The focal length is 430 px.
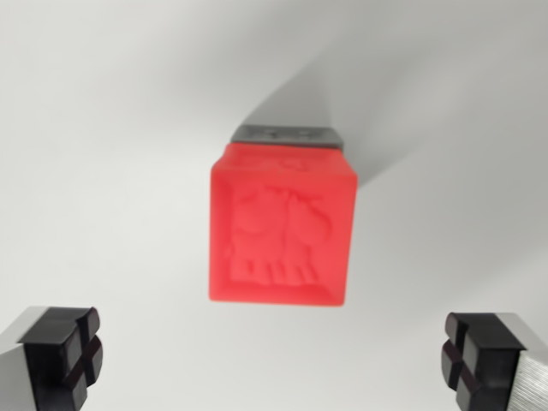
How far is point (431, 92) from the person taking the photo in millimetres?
250

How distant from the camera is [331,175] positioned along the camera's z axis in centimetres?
15.8

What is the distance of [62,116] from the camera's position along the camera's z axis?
257 mm

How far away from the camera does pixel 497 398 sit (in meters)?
0.092

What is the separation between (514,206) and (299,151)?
0.508 feet

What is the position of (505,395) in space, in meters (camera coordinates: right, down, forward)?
(0.047, 0.039, 0.091)

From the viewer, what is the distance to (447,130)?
0.840 feet

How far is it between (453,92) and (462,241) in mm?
93

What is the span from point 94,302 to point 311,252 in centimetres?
19.3

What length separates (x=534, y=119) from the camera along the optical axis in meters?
0.253

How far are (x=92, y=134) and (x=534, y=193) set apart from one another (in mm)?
269

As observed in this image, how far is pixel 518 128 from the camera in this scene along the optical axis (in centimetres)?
25.5

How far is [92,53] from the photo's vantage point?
0.808ft

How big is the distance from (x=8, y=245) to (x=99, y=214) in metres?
0.065

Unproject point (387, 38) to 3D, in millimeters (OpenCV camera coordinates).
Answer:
(59, -93, 242)

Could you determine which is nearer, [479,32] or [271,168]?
[271,168]

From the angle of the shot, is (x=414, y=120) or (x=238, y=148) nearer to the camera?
(x=238, y=148)

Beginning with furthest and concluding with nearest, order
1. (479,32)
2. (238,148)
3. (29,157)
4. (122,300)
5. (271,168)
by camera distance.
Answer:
(122,300)
(29,157)
(479,32)
(238,148)
(271,168)

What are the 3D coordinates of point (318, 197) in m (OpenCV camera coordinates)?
(0.014, -0.004, 0.160)

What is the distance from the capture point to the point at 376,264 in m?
0.282

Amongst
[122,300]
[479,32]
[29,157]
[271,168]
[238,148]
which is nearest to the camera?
[271,168]

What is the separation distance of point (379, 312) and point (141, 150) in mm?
186

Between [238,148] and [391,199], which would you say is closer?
[238,148]
